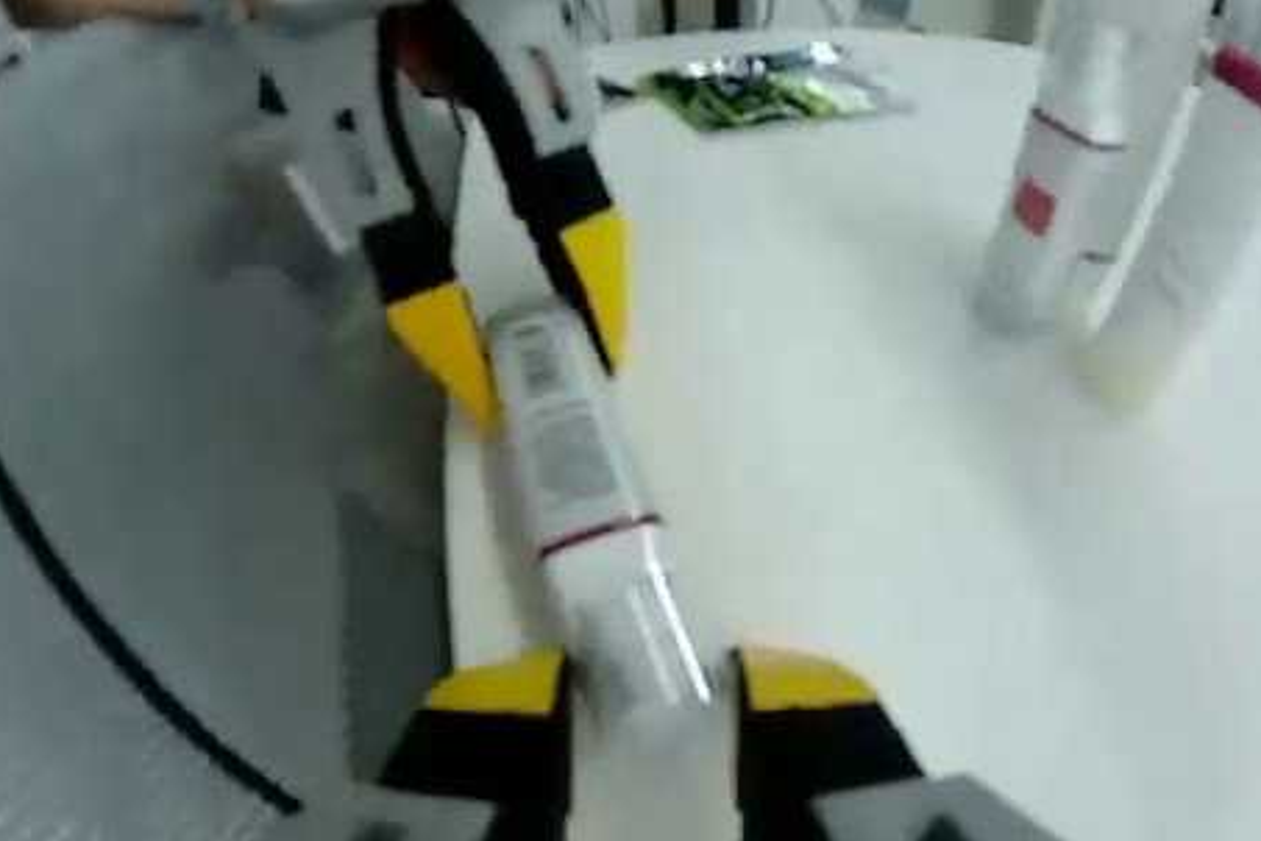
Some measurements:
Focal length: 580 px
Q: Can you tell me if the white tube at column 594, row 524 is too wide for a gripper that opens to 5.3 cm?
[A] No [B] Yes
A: A
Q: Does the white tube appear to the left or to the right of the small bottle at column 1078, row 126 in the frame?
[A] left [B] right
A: A
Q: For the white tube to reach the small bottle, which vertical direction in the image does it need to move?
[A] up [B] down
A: A
